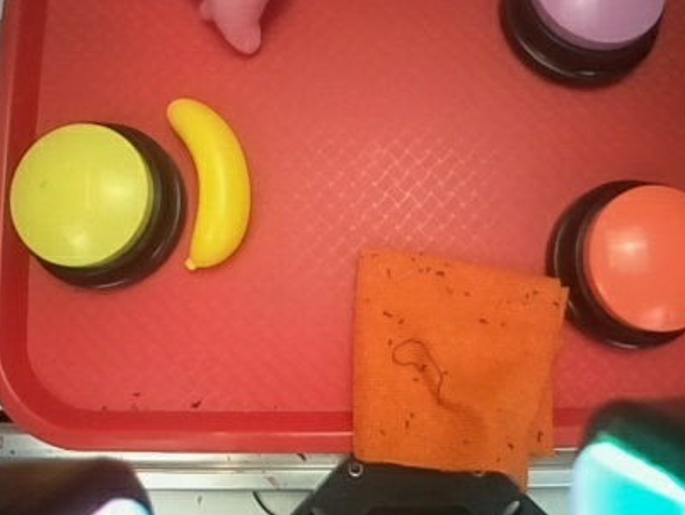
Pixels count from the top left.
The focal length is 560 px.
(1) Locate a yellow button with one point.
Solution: [92, 203]
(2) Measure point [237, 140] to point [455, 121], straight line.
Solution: Approximately 11.9 cm.
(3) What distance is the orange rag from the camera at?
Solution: Approximately 26.3 cm.
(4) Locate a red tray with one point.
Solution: [365, 111]
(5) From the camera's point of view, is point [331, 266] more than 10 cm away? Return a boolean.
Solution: True
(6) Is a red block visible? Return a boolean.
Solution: False
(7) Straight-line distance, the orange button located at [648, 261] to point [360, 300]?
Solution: Approximately 13.9 cm.
